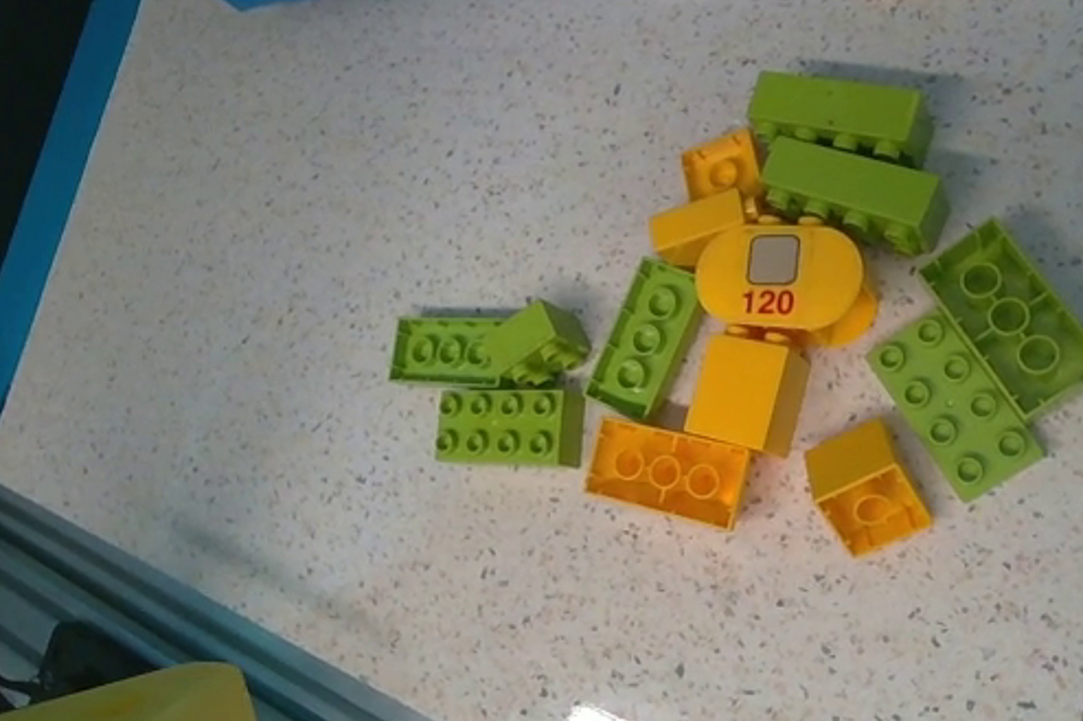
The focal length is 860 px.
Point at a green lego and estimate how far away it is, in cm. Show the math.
Pixel: (978, 439)
Edges: (903, 330), (1005, 478)
Span in the image = sqrt((1005 - 903)**2 + (478 - 330)**2) = 180 px
Actual span ~ 6.2 cm
Depth = focal length * actual span / span in the image = 860 * 6.2 / 180 = 29.6 cm
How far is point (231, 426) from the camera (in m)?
0.464
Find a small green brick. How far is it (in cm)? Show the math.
Pixel: (529, 428)
Edges: (510, 391), (510, 463)
Span in the image = 463 - 391 = 72 px
Actual span ~ 3.0 cm
Depth = focal length * actual span / span in the image = 860 * 3.0 / 72 = 35.8 cm
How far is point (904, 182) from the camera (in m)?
0.298
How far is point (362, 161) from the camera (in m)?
0.457
